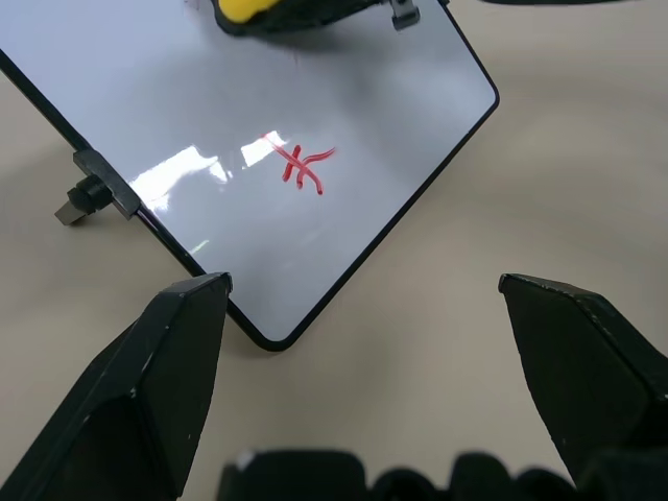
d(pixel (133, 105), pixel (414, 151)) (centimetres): 17
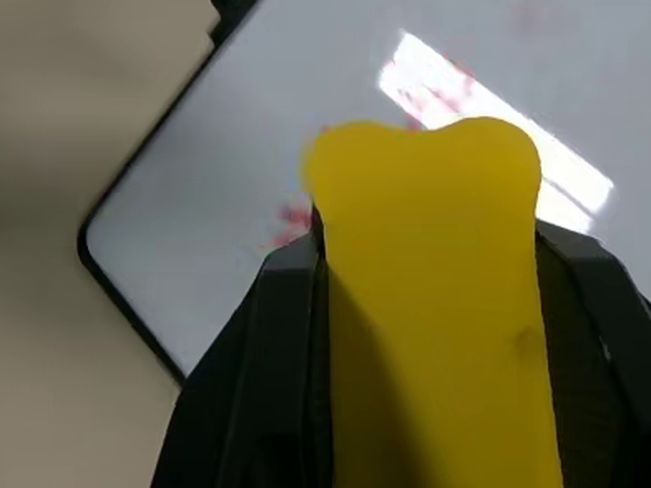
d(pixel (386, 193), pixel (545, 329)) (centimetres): 3
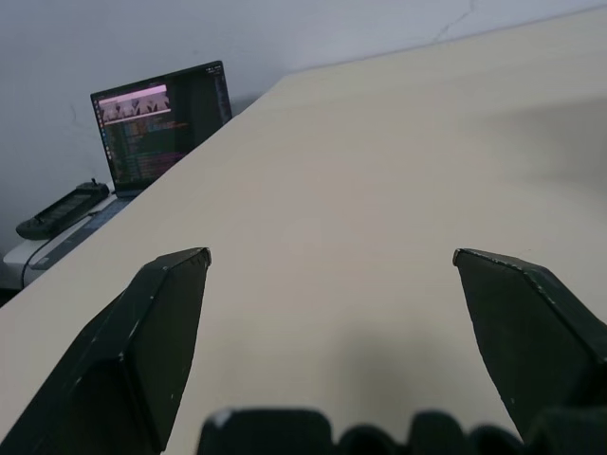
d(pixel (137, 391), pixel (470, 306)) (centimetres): 8
